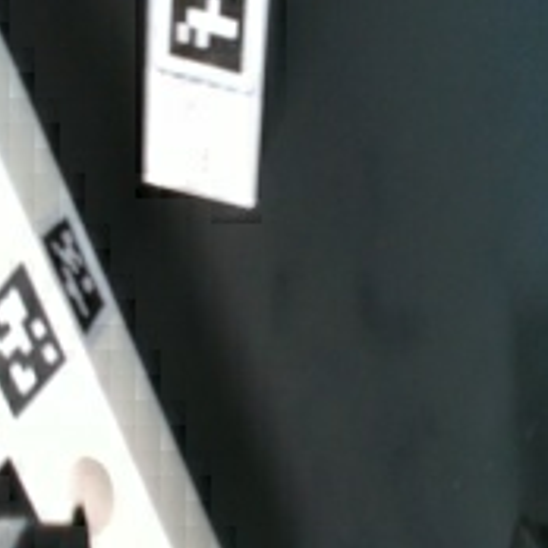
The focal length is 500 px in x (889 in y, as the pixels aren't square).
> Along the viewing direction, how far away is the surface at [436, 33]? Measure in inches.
About 6.5 in
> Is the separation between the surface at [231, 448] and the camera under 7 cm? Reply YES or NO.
NO
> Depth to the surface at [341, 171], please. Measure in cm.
About 16.9 cm
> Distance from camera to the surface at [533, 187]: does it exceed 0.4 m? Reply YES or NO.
NO
